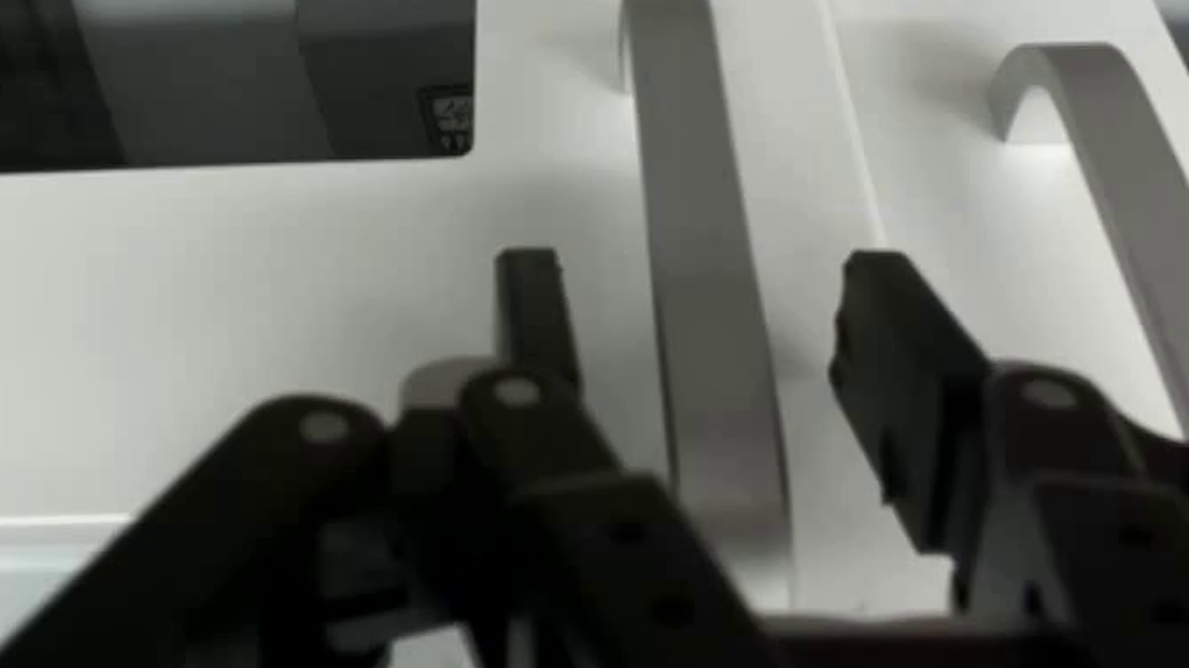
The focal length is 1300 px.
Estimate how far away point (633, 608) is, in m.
0.089
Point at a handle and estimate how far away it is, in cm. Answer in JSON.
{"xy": [716, 359], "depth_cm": 16.6}
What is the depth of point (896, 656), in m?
0.094
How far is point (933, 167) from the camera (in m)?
0.231
